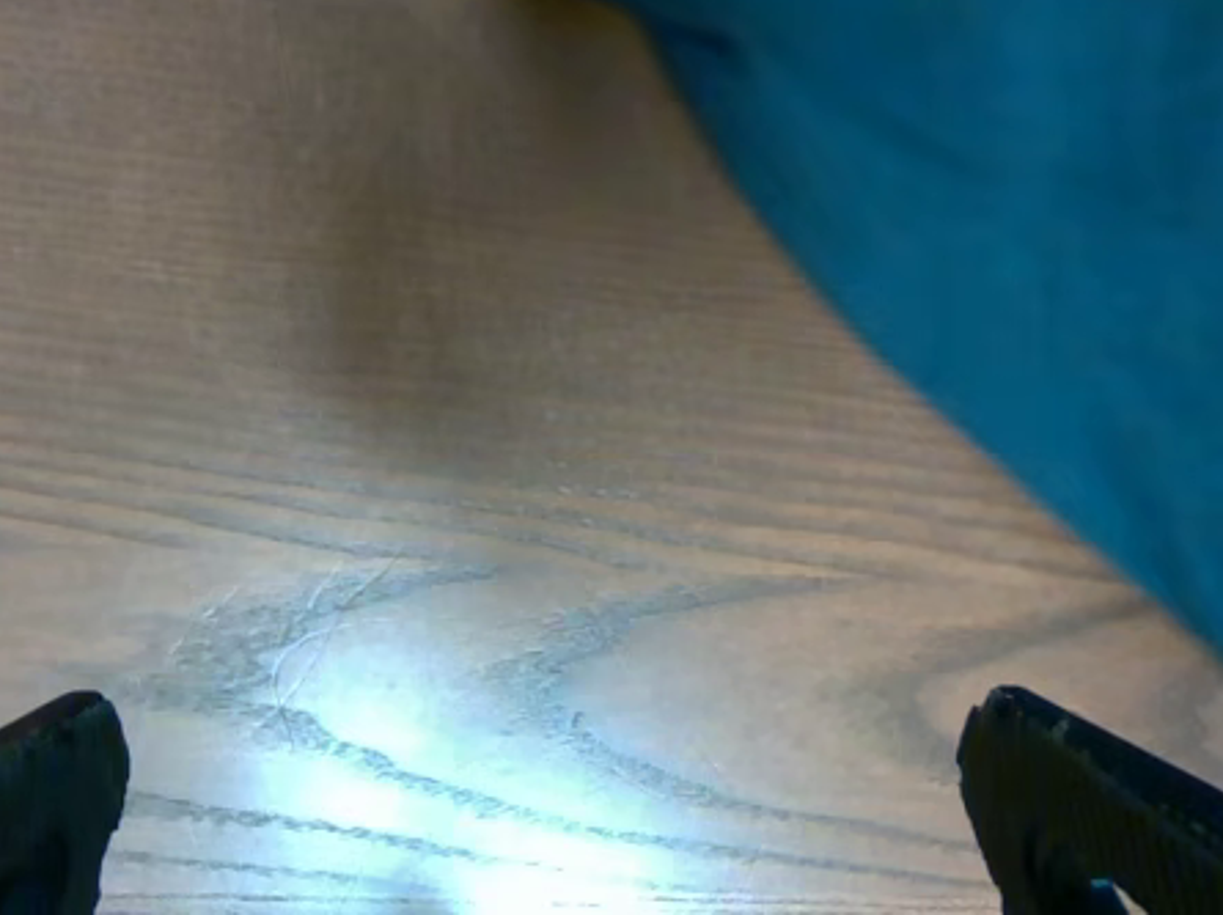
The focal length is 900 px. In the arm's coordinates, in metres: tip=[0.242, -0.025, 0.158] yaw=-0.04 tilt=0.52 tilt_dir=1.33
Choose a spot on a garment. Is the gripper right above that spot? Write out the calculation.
Garment: at (1064, 127)
Going straight down, the gripper lands at: (478, 567)
Error right in the picture ≈ 0.187 m
Error up in the picture ≈ 0.143 m
Picture right, in the arm's axes = (cos(yaw), sin(yaw)) = (cos(-0.04), sin(-0.04)) = (0.999, -0.040)
Picture up, in the arm's axes = (-sin(yaw), cos(yaw)) = (0.040, 0.999)
Move = error right · picture right + error up · picture up = 0.187 · (0.999, -0.040) + 0.143 · (0.040, 0.999) = (0.193, 0.135) m
New position = tip + move = (0.242, -0.025) + (0.193, 0.135) = (0.435, 0.110) m
Distance to move = √(0.193² + 0.135²) = 0.236 m
Lined up (within 0.02 m)? 0.236 ≥ 0.02, so no
